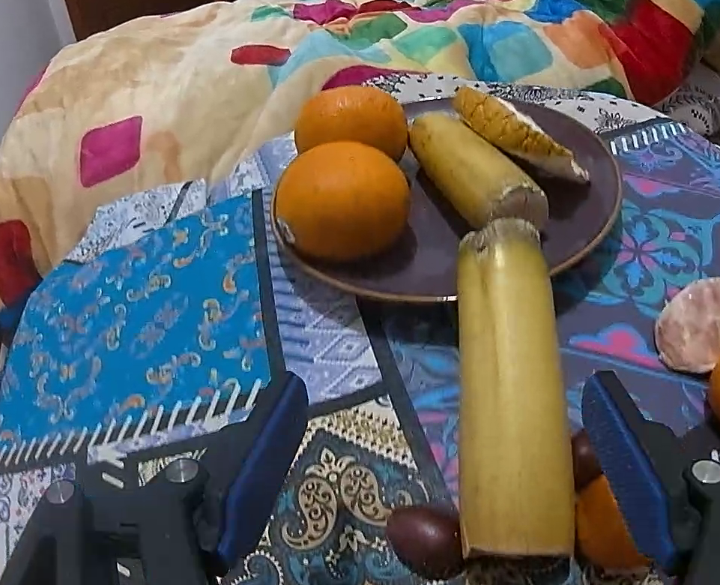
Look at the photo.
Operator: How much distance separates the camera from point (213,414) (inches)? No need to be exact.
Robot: 7 in
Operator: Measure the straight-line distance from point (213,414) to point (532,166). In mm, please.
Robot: 193 mm
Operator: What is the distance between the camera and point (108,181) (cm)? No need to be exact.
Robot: 46 cm
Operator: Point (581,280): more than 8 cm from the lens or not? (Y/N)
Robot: Y
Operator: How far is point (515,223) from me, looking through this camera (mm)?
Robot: 150 mm
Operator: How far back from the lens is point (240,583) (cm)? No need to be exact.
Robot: 14 cm
